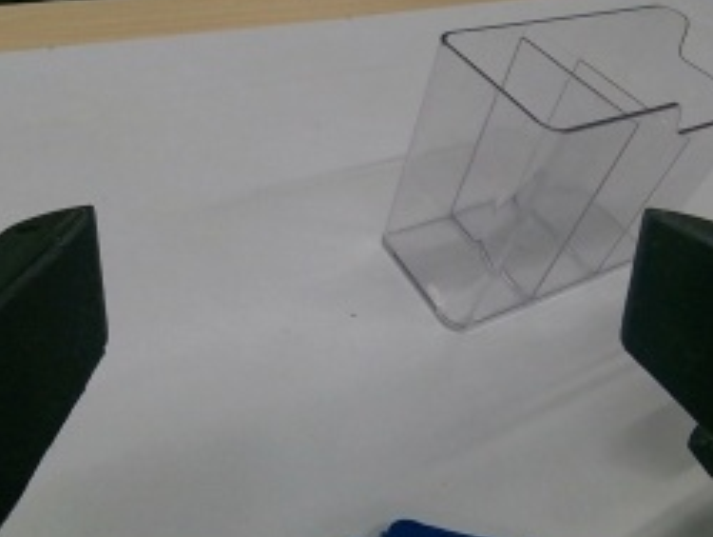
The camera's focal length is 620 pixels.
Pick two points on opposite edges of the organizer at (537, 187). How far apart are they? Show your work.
Real size ≈ 16.0 cm
Edges: (394, 258), (685, 34)
Apparent size = √((685 − 394)² + (258 − 34)²) = 367 px
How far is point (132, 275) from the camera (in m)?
0.25
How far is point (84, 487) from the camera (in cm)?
19.1
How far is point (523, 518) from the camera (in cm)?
20.4
